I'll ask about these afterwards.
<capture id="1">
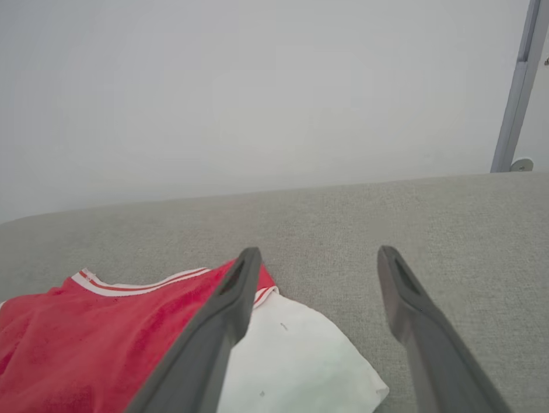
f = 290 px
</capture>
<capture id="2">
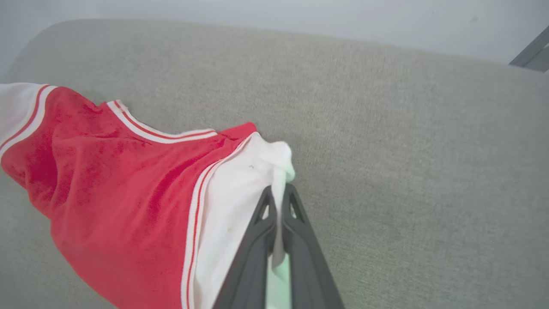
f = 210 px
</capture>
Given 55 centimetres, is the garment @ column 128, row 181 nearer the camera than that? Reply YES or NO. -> YES
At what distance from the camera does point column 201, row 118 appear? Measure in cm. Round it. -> around 26 centimetres
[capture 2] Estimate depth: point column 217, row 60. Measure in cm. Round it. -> around 30 centimetres
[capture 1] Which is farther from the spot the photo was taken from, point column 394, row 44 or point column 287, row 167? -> point column 287, row 167
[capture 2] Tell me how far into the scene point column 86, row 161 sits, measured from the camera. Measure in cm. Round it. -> around 22 centimetres
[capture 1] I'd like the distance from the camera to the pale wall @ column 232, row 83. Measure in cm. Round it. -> around 52 centimetres
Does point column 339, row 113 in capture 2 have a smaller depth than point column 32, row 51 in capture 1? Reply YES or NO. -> YES
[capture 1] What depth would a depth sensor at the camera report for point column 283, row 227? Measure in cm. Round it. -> around 35 centimetres
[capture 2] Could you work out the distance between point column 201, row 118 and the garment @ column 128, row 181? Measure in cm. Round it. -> around 11 centimetres
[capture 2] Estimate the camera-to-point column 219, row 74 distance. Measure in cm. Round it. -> around 29 centimetres
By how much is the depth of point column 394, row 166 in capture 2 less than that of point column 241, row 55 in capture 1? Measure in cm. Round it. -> 28 centimetres
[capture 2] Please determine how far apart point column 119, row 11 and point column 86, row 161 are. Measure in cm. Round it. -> around 53 centimetres
